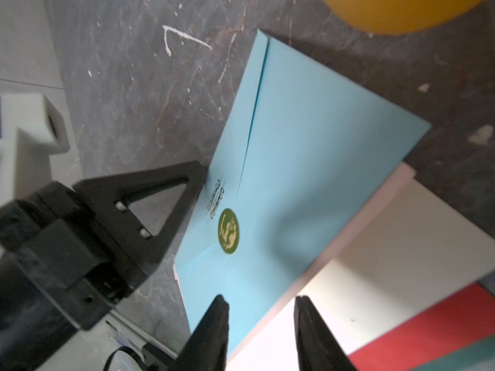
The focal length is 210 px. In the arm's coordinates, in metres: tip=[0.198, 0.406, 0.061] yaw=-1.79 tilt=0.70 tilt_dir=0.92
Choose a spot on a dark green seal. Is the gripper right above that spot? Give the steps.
Dark green seal: at (228, 229)
Spot straight below the gripper: (310, 260)
Gap right in the image ≈ -0.062 m
Gap up in the image ≈ 0.008 m
Image right, in the arm's axes = (cos(yaw), sin(yaw)) = (cos(-1.79), sin(-1.79)) = (-0.217, -0.976)
Image up, in the arm's axes = (-sin(yaw), cos(yaw)) = (0.976, -0.217)
Move = gap right × image right + gap up × image up = -0.062 × (-0.217, -0.976) + 0.008 × (0.976, -0.217) = (0.021, 0.059) m
New position = tip + move = (0.198, 0.406) + (0.021, 0.059) = (0.219, 0.465) m
Length of the move = √(0.021² + 0.059²) = 0.063 m
Lined up (within 0.02 m)? 0.063 ≥ 0.02, so no
